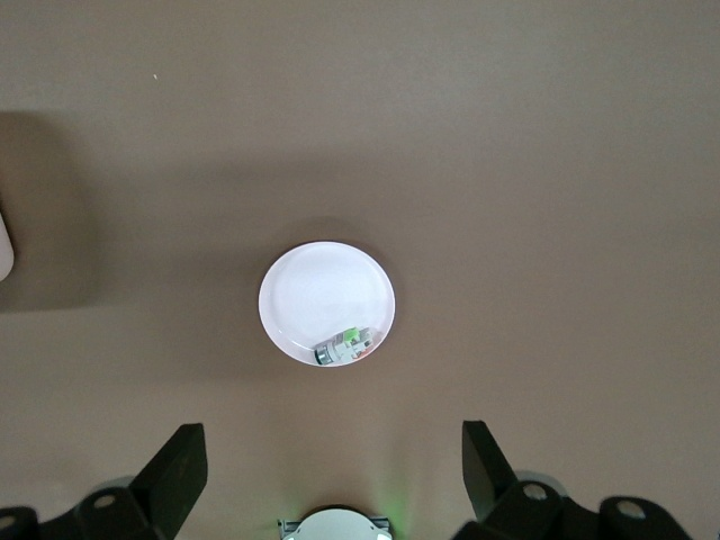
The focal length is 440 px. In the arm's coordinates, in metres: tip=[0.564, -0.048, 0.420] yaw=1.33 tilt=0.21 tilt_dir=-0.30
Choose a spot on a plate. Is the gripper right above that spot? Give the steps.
Plate: pixel (327, 295)
Spot straight below the gripper: (354, 214)
Error right in the image ≈ -0.039 m
Error up in the image ≈ -0.111 m
Image right, in the arm's axes = (cos(yaw), sin(yaw)) = (cos(1.33), sin(1.33)) = (0.238, 0.971)
Image up, in the arm's axes = (-sin(yaw), cos(yaw)) = (-0.971, 0.238)
Move = error right * image right + error up * image up = -0.039 * (0.238, 0.971) + (-0.111) * (-0.971, 0.238) = (0.098, -0.064) m
Goal = tip + move = (0.564, -0.048) + (0.098, -0.064) = (0.662, -0.112) m
Length of the move = sqrt(0.098^2 + (-0.064)^2) = 0.117 m
Lined up (within 0.02 m)? 0.117 >= 0.02, so no
